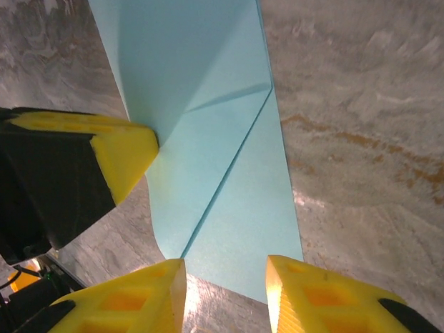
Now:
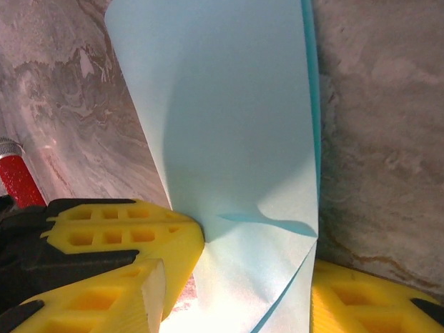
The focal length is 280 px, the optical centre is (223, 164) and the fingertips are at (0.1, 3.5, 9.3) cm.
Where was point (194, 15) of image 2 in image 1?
out of view
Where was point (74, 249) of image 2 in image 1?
[36, 128]
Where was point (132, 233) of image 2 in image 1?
[91, 127]
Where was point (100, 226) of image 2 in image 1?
[61, 122]
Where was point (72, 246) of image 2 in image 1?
[35, 127]
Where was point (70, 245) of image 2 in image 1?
[33, 126]
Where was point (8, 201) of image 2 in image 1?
out of view
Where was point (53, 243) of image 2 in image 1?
[17, 124]
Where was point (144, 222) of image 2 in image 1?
[102, 123]
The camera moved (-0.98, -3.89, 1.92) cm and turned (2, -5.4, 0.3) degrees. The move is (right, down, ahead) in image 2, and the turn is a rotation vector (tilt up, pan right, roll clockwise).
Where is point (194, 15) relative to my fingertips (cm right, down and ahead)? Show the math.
Match in image 1: out of view, so can't triangulate
Depth by eye: about 9.7 cm
Right of the camera = (x - centre x) * depth / focal length = (194 - 223) * 9.7 / 280 = -1.0 cm
Down from the camera = (y - centre y) * depth / focal length = (15 - 164) * 9.7 / 280 = -5.2 cm
From the fingertips = (right, down, depth) - fingertips = (-1.0, -5.2, 9.7) - (0.1, 3.5, 9.3) = (-1.1, -8.7, 0.4) cm
Between the fingers? no
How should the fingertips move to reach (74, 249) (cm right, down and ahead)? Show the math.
Match in image 1: (36, 128)
Lens distortion: small
With the camera's turn undone = (36, 128) rotated by (-2, 5.4, -0.3) degrees = (72, 140)
Disparity in y = 140 - 249 = -109 px
Pixels from centre = 140 - 164 = -24 px
Depth = (focal length * move down - pixels from centre * move ahead) / disparity = (280 * (-3.89) - (-24) * 1.92) / (-109) = (-1089.2 - (-46.08)) / (-109) = -1043.12 / (-109) = 9.6 cm
Right of the camera = (x - centre x) * depth / focal length = (74 - 223) * 9.6 / 280 = -5.1 cm
Down from the camera = (y - centre y) * depth / focal length = (249 - 164) * 9.6 / 280 = 2.9 cm
From the fingertips = (right, down, depth) - fingertips = (-5.1, 2.9, 9.6) - (0.1, 3.5, 9.3) = (-5.2, -0.6, 0.3) cm
Between the fingers? no
